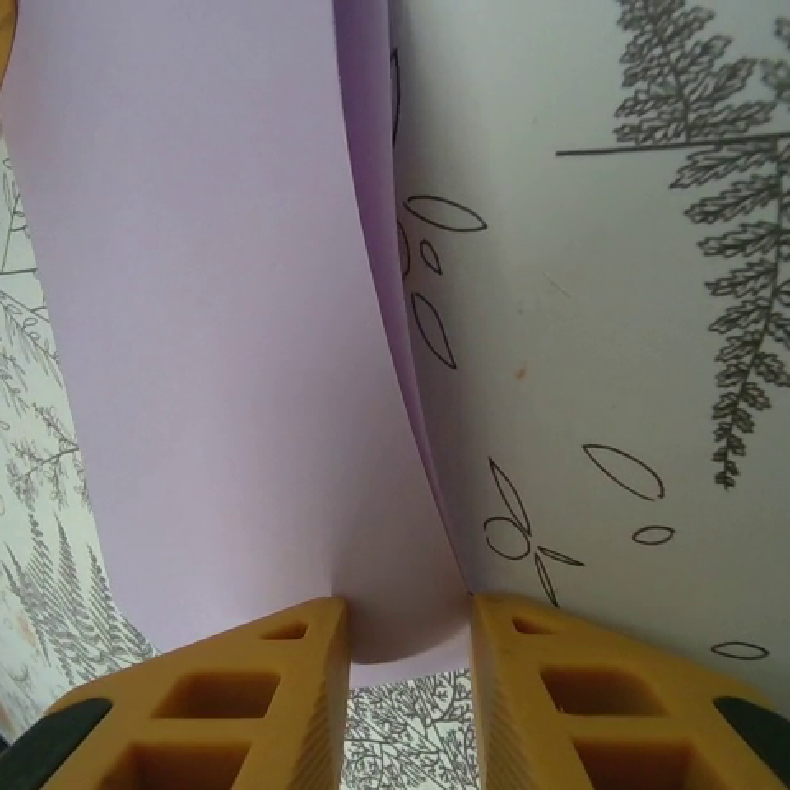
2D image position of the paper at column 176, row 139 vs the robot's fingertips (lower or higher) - higher
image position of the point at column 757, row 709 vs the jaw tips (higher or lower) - lower
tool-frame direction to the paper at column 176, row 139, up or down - up
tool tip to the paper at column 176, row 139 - 0.08 metres
